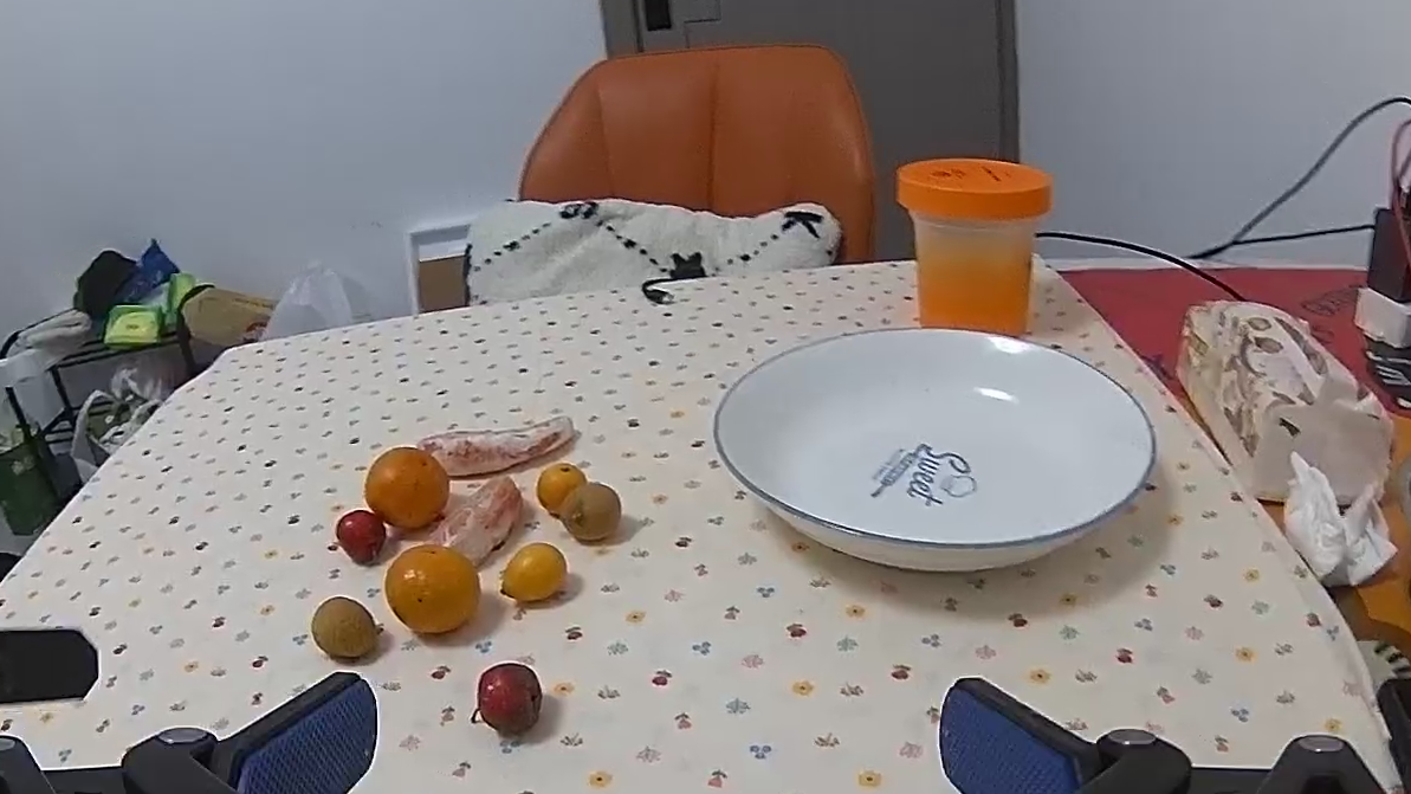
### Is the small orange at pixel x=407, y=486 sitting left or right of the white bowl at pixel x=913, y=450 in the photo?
left

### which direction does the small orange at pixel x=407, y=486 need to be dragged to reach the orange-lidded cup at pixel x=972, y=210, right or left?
right

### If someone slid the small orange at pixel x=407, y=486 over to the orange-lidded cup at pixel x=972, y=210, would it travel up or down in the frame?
up

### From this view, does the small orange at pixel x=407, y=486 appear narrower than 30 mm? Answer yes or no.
no

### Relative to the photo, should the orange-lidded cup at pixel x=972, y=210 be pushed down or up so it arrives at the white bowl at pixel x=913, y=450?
down

